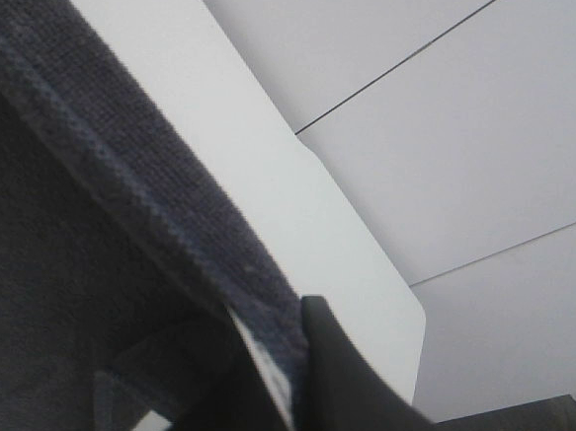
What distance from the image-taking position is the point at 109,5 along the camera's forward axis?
595mm

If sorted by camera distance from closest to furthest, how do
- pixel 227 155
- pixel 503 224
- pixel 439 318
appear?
pixel 227 155, pixel 503 224, pixel 439 318

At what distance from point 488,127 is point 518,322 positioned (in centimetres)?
41.2

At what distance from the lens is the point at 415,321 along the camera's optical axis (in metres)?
0.89

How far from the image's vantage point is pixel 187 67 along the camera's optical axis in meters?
0.67

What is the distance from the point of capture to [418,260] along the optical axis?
0.91 metres

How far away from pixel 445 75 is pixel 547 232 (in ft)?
1.02

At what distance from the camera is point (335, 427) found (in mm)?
67

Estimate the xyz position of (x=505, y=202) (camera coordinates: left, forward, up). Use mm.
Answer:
(-343, 781, 20)

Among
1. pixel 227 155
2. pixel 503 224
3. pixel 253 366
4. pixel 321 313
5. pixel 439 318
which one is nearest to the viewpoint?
pixel 253 366

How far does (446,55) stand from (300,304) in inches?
25.59

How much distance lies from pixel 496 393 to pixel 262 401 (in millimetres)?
1147

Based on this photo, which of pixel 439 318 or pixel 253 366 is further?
pixel 439 318

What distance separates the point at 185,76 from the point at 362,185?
357 millimetres

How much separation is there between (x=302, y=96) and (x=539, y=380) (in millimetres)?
740

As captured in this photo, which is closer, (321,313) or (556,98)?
(321,313)

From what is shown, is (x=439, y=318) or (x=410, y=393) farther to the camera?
(x=439, y=318)

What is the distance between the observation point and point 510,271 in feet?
2.83

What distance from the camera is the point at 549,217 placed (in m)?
0.77

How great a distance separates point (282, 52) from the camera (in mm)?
761

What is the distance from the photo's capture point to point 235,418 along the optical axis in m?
0.07

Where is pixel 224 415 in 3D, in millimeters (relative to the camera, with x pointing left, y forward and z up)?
(9, 71, -28)

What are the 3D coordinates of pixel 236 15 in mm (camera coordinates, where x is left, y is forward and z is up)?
(78, 752, 306)
